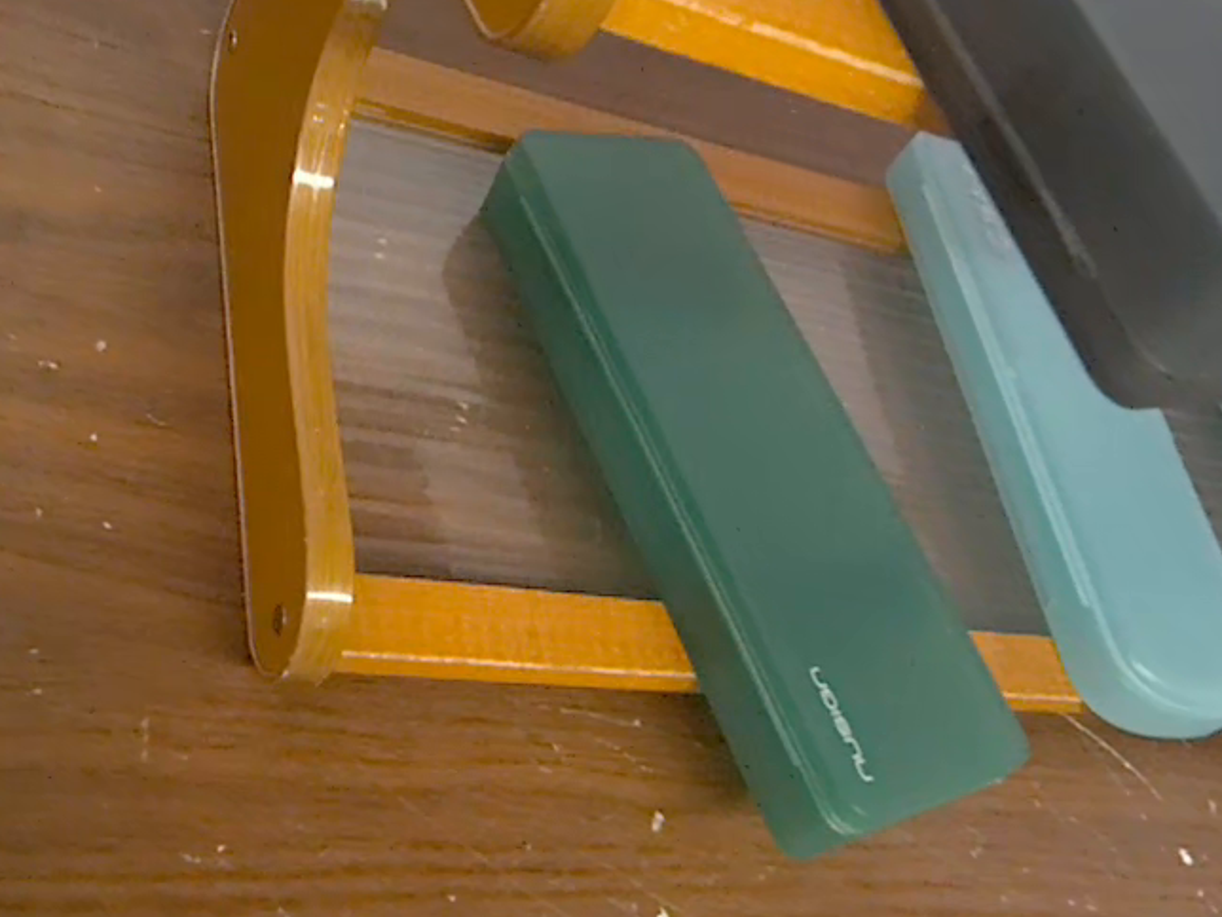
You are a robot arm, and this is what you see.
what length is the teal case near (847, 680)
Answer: Approximately 19.2 cm
